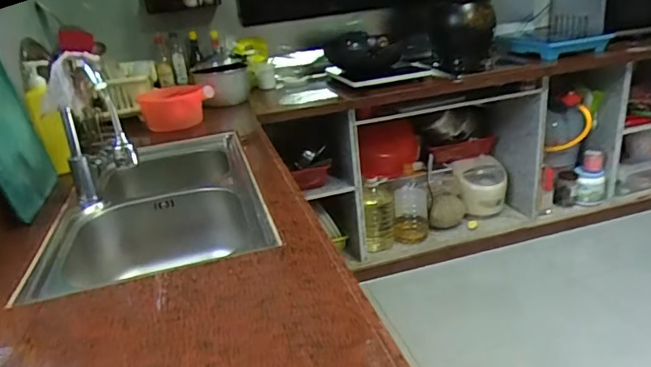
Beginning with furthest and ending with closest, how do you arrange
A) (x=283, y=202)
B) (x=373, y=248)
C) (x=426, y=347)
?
(x=373, y=248), (x=426, y=347), (x=283, y=202)

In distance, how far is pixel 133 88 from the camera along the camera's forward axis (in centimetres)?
152.8

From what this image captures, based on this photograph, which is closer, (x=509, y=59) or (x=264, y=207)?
(x=264, y=207)

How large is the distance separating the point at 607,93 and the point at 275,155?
6.310ft

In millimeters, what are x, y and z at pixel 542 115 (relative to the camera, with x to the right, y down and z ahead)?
(973, -304, 2153)

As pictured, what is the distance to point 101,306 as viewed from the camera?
67.0 centimetres

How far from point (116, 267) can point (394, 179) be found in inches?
57.95

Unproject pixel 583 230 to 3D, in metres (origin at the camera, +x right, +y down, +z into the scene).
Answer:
(1.360, 0.247, 2.535)

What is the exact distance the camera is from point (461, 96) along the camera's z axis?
202.6 centimetres

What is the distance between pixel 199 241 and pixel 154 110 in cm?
55.8

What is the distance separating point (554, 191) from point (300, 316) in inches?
87.80

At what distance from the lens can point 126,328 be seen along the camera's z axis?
63.5cm

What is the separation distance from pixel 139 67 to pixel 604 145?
7.311 ft

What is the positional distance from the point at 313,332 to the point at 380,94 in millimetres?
1381

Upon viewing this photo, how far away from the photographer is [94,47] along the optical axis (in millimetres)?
1489

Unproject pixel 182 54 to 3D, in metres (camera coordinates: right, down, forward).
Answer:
(-0.575, -0.517, 1.930)

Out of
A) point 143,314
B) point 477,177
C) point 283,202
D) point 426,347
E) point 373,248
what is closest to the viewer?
point 143,314

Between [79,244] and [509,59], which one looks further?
[509,59]

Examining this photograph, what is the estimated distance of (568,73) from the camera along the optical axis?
2.145 meters

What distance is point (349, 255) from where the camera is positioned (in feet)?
7.380

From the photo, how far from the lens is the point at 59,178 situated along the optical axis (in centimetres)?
120.8

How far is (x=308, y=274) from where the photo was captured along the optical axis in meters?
0.702

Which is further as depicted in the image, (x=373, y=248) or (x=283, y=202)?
(x=373, y=248)
